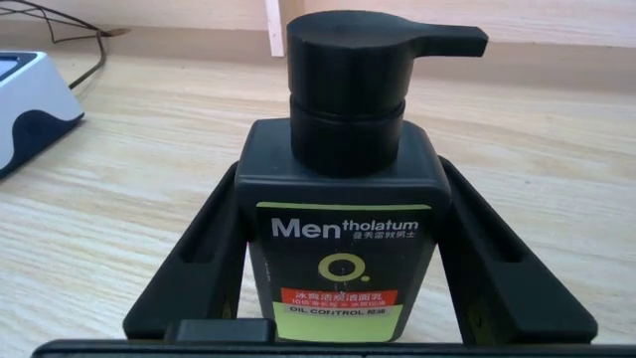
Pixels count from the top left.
Query: Tell me how far into the scene pixel (x=590, y=27) sits, measured from the camera. In mm, please. A rough figure will do. Return JSON.
Result: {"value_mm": 371}
Query: Would you say pixel (x=376, y=146) lies more than 30mm from where the camera is? Return JSON.
Result: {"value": true}
Query: What's the distance between pixel (x=117, y=185) and pixel (x=590, y=27) (mm)? A rough figure will do. Return JSON.
Result: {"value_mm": 515}
Query: is the camera less than 600mm away from pixel (x=500, y=170)
Return JSON.
Result: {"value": true}
Query: Say which is nearer to the lens: pixel (x=603, y=66) or pixel (x=574, y=266). Return JSON.
Result: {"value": "pixel (x=574, y=266)"}
Query: Is it the case that pixel (x=596, y=73) is closer to the camera than pixel (x=117, y=185)? Return JSON.
Result: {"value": false}
Query: Give an estimate of the distance between pixel (x=603, y=66) and pixel (x=574, y=266). In mm, please. A rough figure will do. Return JSON.
Result: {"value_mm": 288}
